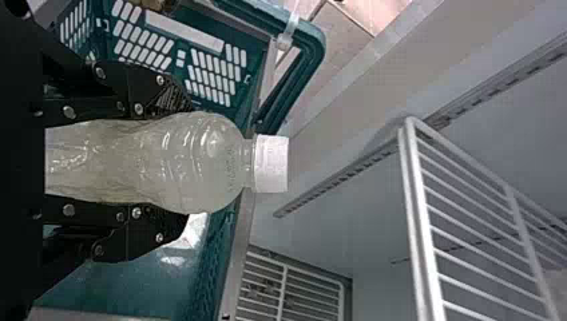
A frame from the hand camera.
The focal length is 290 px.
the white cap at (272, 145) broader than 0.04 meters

no

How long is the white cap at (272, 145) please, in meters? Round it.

0.03

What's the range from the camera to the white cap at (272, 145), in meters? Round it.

0.15

